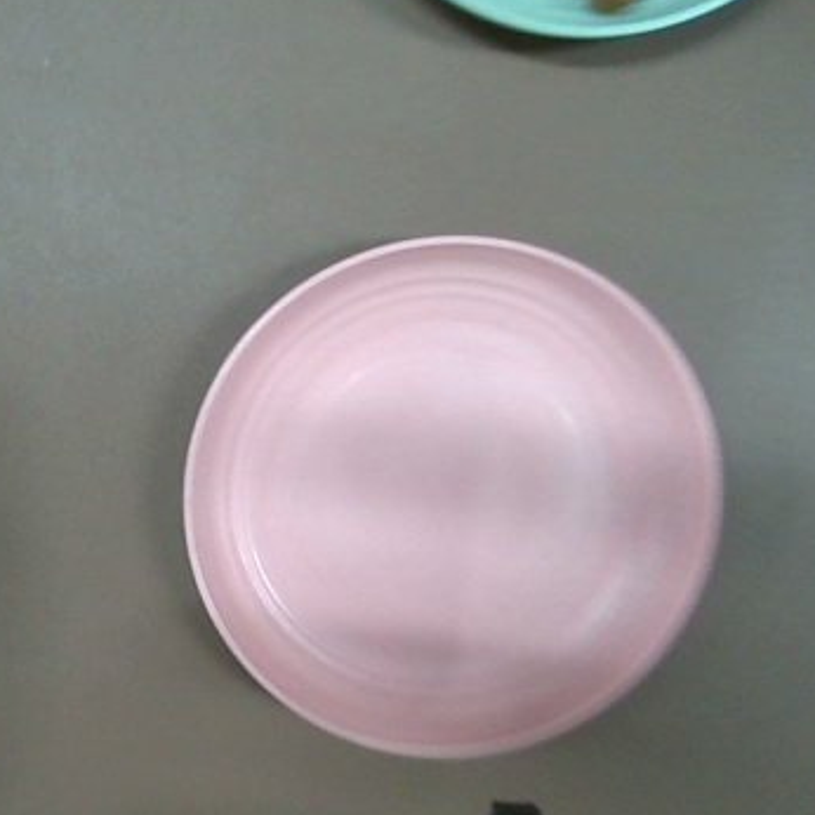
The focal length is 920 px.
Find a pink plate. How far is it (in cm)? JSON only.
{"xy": [451, 505], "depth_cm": 36.0}
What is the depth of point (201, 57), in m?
0.330
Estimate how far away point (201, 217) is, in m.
0.342
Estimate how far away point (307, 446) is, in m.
0.357
